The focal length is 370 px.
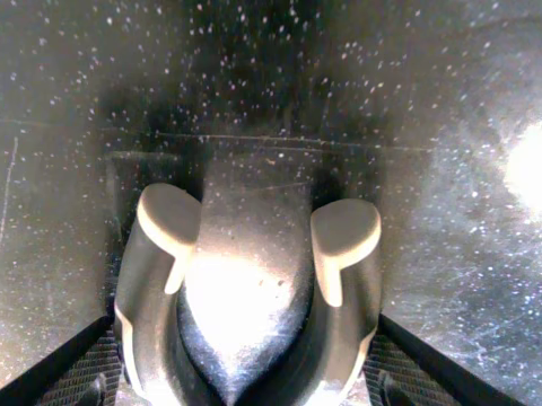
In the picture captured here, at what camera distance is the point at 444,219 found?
0.086 metres

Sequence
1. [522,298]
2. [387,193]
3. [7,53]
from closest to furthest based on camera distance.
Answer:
[7,53]
[387,193]
[522,298]

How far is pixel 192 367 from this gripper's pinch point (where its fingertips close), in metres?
0.019

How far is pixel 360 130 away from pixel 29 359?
110mm

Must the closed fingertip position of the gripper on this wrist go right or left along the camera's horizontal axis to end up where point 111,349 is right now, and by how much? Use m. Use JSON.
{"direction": "left", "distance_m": 0.029}

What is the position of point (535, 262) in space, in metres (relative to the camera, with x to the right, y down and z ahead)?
(0.064, 0.014, 0.096)

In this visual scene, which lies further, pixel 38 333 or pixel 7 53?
pixel 38 333

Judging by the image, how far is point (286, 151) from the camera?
0.241 feet

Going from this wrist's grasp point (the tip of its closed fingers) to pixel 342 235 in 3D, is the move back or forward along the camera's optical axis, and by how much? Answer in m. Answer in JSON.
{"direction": "back", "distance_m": 0.020}

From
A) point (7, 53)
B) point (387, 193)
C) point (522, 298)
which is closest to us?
point (7, 53)

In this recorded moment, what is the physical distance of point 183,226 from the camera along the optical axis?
7.2 centimetres

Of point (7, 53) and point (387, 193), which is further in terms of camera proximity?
point (387, 193)

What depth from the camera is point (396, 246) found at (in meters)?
0.089

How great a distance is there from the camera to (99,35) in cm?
5.8

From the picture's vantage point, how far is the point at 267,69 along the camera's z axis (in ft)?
0.213

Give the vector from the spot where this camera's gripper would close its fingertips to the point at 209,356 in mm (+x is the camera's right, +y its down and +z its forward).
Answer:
(-8, 9, 9)

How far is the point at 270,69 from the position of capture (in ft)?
0.213

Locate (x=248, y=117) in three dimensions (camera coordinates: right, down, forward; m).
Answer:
(-0.004, -0.016, 0.069)

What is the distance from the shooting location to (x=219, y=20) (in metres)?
0.060

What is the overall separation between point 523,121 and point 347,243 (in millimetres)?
41

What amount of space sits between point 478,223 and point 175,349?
0.258ft

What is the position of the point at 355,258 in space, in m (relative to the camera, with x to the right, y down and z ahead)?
(0.017, 0.011, 0.076)

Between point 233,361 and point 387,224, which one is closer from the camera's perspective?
point 387,224

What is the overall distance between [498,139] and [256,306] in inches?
2.57

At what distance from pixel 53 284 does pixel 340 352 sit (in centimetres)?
7.2

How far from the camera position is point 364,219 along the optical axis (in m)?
0.077

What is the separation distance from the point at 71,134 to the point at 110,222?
21mm
